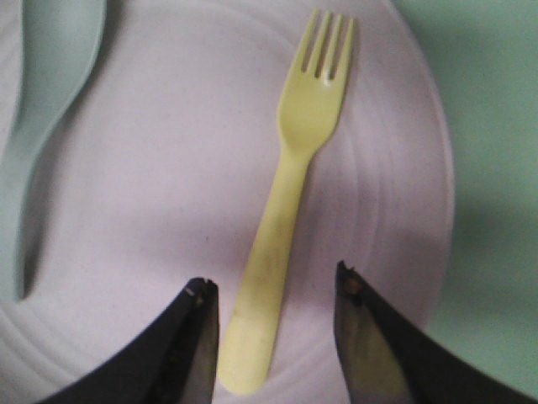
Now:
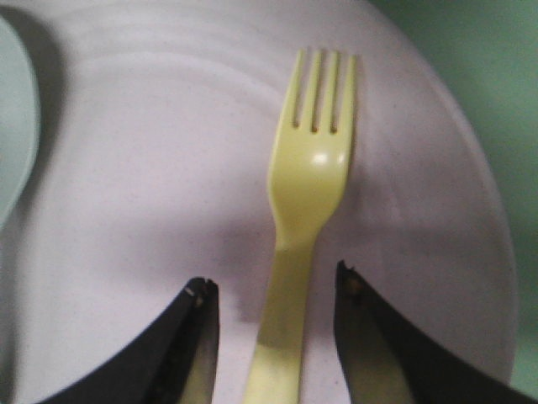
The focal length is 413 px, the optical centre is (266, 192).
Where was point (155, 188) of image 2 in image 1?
[184, 110]
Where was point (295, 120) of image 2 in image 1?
[303, 67]
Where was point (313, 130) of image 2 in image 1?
[316, 76]
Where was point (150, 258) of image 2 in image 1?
[172, 168]
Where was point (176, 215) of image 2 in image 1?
[198, 134]
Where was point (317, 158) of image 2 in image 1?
[317, 99]
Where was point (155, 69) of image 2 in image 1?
[197, 14]
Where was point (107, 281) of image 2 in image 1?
[132, 183]
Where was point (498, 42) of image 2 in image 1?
[456, 30]
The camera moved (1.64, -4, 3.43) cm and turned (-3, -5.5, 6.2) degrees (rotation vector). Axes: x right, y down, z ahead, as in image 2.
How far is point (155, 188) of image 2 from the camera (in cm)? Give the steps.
Same point in image 1: (184, 110)
Lens distortion: small
With the camera's turn undone = (184, 110) rotated by (3, 5.5, -6.2) degrees = (214, 96)
Parallax in y = 96 - 188 = -92 px
Pixels from centre = 96 - 192 = -96 px
Depth = (focal length · move down - pixels from centre · move ahead) / parallax = (413 · (-4) - (-96) · 3.43) / (-92) = (-1652 - (-329.28)) / (-92) = -1322.72 / (-92) = 14.4 cm
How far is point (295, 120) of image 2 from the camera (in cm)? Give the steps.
Same point in image 1: (303, 67)
Lens distortion: small
With the camera's turn undone = (303, 67) rotated by (3, 5.5, -6.2) degrees = (329, 36)
Parallax in y = 36 - 120 = -84 px
Pixels from centre = 36 - 192 = -156 px
Depth = (focal length · move down - pixels from centre · move ahead) / parallax = (413 · (-4) - (-156) · 3.43) / (-84) = (-1652 - (-535.08)) / (-84) = -1116.92 / (-84) = 13.3 cm
